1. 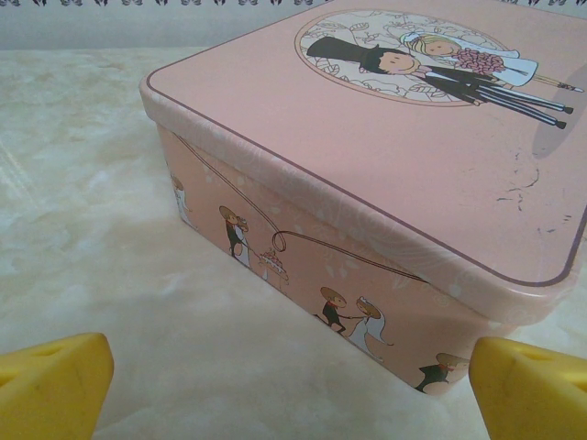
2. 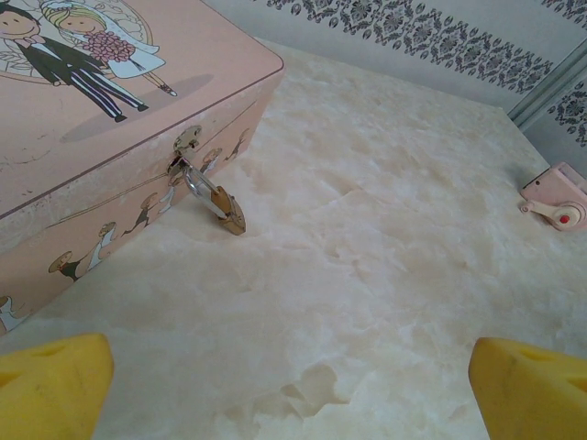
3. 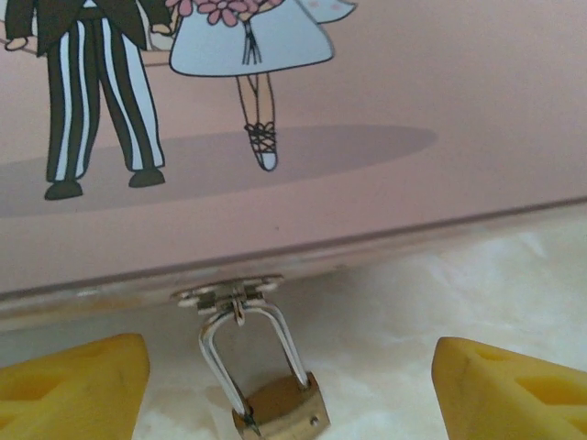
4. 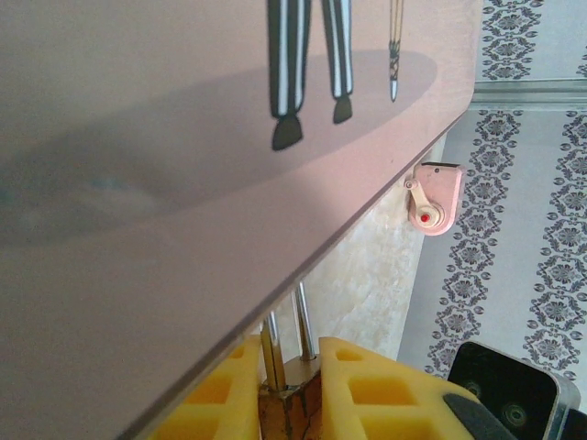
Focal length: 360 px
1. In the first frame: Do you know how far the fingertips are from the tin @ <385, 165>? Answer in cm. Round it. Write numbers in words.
seven centimetres
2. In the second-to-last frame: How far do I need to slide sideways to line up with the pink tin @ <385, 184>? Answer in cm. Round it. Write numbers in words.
right by two centimetres
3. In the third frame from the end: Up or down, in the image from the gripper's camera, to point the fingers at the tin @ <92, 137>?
up
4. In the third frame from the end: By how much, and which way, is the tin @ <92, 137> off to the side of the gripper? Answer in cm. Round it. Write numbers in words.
left by nine centimetres
